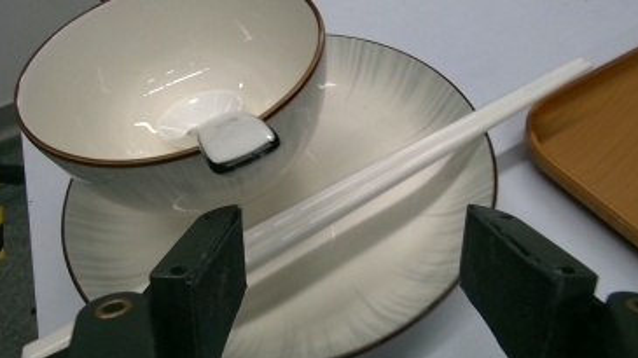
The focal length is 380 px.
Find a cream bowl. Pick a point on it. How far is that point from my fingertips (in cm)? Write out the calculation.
Where the fingertips would meet: pixel (347, 234), depth ≈ 11.4 cm
Cream bowl: pixel (156, 65), depth ≈ 17.3 cm
Forward = object depth - fingertip depth = 17.3 - 11.4 = 5.9 cm
Right of the fingertips ≈ -8.2 cm
Down from the fingertips ≈ -7.4 cm
Total distance = √(forward² + right² + down²) = √(5.9² + (-8.2)² + (-7.4)²) = 12.5 cm
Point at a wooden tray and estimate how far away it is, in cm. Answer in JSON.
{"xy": [607, 126], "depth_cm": 18.8}
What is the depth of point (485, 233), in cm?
8.6
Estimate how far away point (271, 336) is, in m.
0.136
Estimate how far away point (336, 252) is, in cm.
16.0
